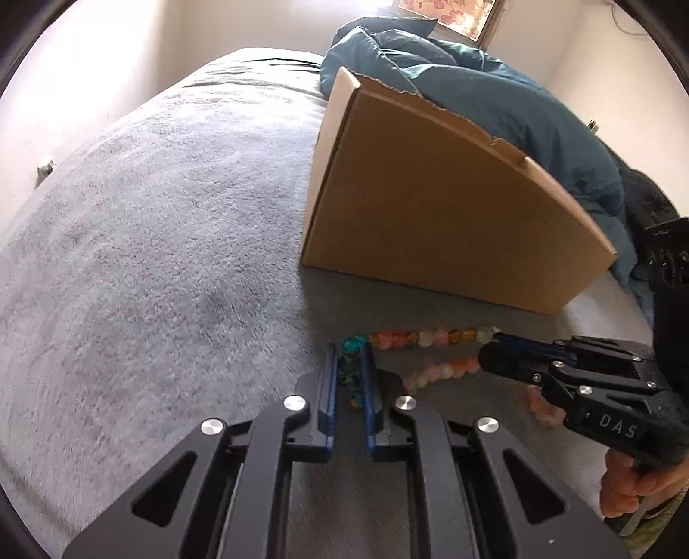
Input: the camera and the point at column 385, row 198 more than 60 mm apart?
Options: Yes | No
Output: Yes
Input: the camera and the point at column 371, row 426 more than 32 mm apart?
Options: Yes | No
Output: Yes
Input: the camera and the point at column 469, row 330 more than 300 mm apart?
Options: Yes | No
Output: No
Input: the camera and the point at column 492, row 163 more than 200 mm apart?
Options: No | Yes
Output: No
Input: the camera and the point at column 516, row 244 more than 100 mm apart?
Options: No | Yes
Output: Yes
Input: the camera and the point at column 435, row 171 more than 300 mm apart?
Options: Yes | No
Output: No
